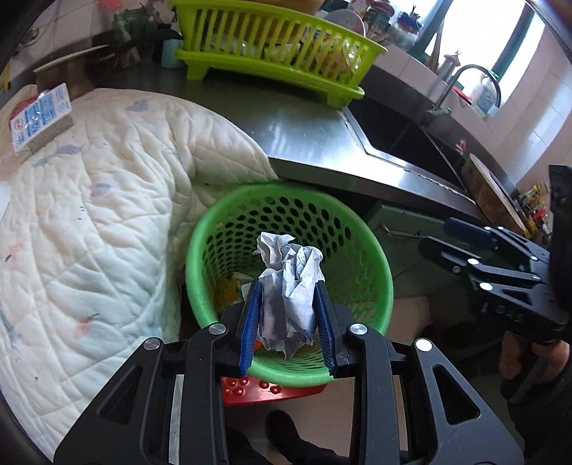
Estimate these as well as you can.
lens-to-crumpled paper at (290, 286) distance: 11 cm
larger camera distance point (288, 219) or point (430, 167): point (430, 167)
point (321, 225)-point (108, 258) closer to camera: point (108, 258)
nearer to lens (point (198, 154) / point (360, 176)): point (198, 154)
point (225, 230) distance to camera: 30 cm
distance point (108, 258) to the crumpled paper at (290, 286): 13 cm
point (321, 225) ↔ point (360, 176) distance: 11 cm
